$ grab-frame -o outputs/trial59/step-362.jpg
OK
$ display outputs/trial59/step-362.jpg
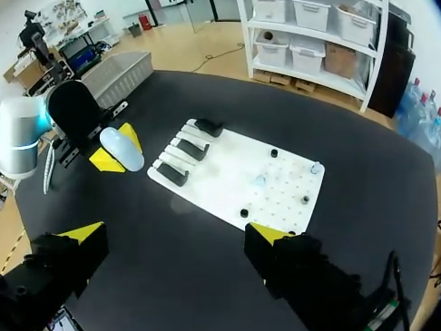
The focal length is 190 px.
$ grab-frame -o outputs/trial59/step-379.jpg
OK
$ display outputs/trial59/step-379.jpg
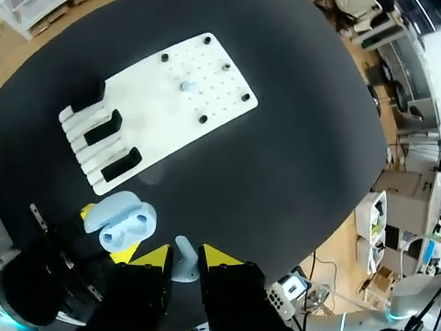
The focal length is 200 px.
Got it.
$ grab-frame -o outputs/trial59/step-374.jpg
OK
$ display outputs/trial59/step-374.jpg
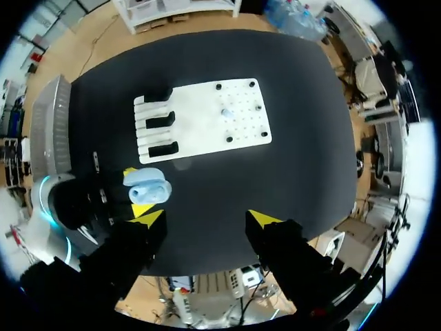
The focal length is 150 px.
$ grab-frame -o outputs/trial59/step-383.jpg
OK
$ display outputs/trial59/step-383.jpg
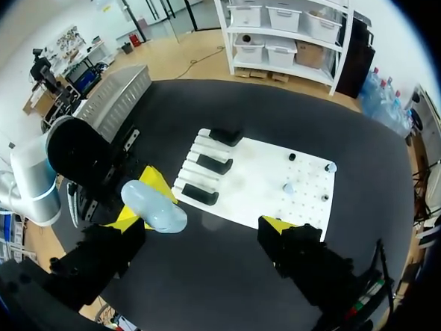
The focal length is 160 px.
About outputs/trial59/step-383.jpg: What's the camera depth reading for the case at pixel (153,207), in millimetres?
106

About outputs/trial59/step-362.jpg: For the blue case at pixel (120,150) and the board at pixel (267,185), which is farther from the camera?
board

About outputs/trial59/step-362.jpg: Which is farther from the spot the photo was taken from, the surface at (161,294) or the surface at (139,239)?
surface at (139,239)

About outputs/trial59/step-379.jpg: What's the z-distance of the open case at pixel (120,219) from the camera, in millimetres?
123

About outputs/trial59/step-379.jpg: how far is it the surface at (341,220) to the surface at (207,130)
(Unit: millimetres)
366

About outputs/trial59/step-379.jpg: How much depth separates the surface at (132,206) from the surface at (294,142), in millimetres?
213

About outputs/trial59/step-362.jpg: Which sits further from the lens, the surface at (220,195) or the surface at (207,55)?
surface at (207,55)

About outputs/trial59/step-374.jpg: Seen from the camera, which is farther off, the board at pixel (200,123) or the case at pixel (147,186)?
board

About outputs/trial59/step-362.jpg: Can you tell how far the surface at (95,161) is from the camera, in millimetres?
181

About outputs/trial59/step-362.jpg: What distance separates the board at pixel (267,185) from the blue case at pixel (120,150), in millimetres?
229

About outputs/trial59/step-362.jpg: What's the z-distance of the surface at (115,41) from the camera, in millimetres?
3094

